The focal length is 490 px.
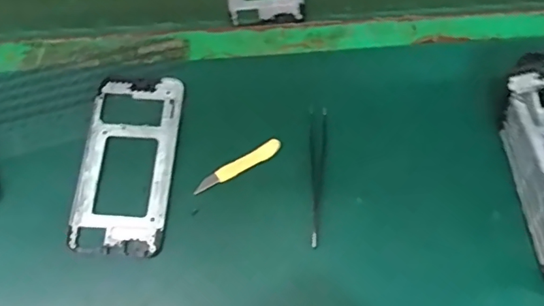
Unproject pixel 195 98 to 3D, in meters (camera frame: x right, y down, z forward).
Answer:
(-0.068, -0.049, 0.438)

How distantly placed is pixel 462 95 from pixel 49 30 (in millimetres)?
394

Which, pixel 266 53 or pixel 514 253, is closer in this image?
pixel 514 253

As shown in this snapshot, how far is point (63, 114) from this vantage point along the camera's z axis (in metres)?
0.438

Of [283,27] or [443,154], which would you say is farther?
[283,27]

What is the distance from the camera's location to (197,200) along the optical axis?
1.343 feet

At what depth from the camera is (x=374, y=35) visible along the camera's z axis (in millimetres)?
461

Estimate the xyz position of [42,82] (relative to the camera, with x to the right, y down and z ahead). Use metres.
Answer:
(-0.208, -0.064, 0.449)

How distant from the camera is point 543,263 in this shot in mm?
375

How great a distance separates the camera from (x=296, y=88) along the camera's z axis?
429mm

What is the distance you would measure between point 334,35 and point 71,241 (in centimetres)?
29.4

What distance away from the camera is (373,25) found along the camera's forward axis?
1.536ft

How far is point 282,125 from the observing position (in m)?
0.423

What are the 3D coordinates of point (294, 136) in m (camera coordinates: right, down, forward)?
(0.019, -0.015, 0.423)

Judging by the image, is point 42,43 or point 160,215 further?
point 42,43

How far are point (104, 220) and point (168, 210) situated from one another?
0.171ft

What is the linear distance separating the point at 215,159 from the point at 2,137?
0.617ft

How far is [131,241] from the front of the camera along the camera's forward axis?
0.397 meters

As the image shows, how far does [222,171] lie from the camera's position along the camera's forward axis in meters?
0.415

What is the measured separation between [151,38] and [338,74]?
18.1cm

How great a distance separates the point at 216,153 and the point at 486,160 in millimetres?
231
